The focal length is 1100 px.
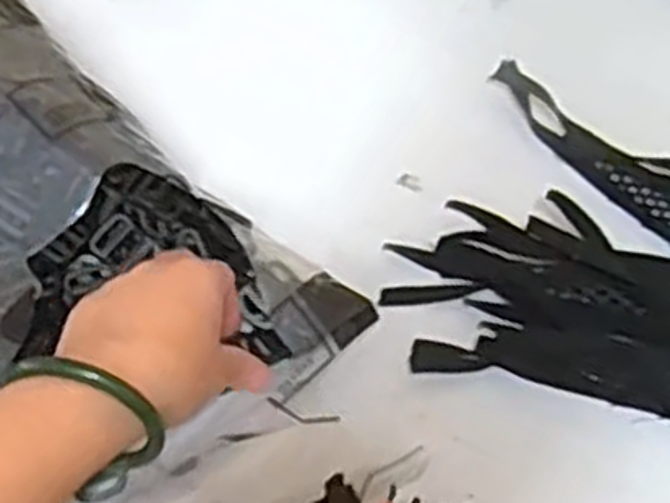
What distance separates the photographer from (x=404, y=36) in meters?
0.73

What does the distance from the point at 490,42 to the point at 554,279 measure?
0.628ft

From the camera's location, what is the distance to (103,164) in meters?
0.58

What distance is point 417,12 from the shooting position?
29.17 inches

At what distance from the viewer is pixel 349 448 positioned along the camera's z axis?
542mm

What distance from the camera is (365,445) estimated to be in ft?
1.79

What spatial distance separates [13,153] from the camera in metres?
0.59

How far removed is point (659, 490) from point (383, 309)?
0.17 m

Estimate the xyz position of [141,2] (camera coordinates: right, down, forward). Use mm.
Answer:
(-128, -165, 736)

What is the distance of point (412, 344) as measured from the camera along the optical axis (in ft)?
1.91

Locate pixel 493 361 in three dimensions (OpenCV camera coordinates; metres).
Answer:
(0.086, 0.059, 0.592)

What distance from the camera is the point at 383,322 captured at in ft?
1.93

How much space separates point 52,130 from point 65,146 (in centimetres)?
1.3

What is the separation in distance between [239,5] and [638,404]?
37.3cm

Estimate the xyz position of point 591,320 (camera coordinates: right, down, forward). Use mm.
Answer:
(139, 37, 592)

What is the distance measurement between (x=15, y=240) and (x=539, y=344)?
0.932ft

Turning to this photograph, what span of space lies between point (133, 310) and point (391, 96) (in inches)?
10.33

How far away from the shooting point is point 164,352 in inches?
18.97
